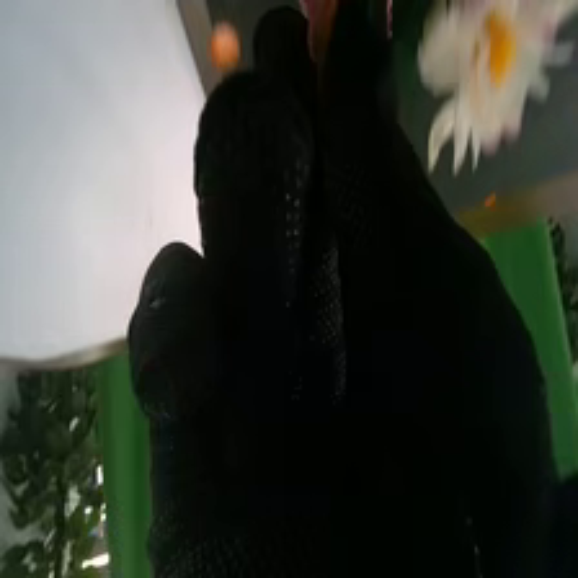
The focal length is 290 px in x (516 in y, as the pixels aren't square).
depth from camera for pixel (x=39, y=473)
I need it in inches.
95
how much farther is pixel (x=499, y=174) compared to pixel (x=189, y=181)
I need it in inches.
4
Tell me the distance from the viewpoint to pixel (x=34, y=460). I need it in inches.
96
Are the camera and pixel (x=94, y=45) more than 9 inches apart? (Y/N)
N
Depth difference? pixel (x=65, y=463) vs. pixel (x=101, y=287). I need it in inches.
86
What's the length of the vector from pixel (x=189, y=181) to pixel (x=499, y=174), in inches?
12
